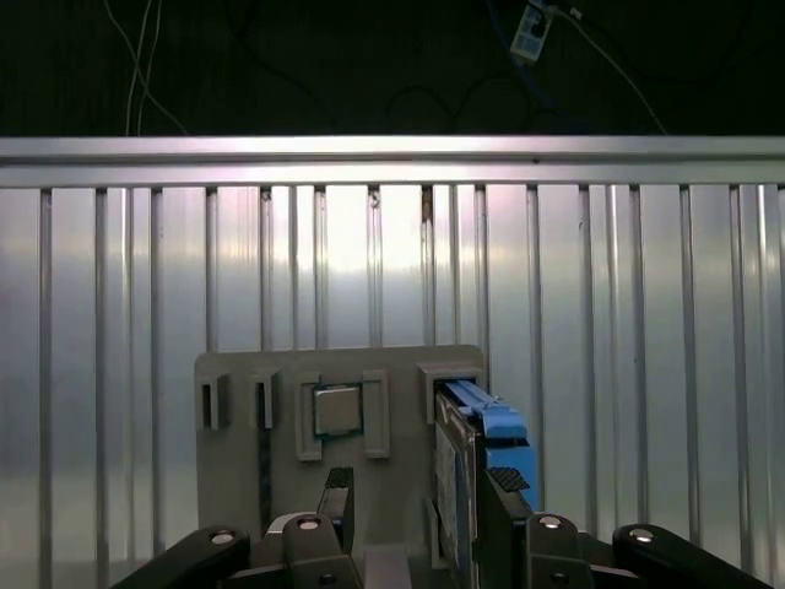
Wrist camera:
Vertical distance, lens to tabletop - 362 millimeters
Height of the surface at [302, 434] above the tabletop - 17 millimeters
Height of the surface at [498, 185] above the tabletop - 0 millimeters
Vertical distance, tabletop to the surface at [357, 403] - 15 millimeters
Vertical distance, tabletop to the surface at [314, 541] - 260 millimeters
